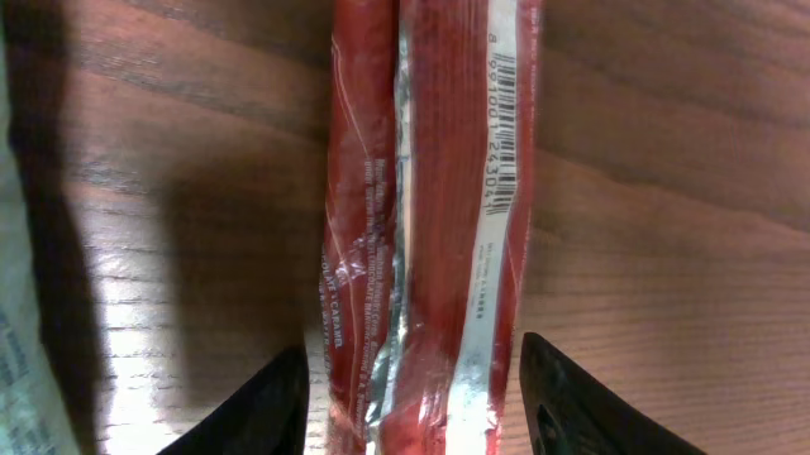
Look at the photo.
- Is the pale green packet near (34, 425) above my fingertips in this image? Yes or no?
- no
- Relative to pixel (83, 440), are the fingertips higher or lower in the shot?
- higher
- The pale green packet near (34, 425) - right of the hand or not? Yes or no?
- no
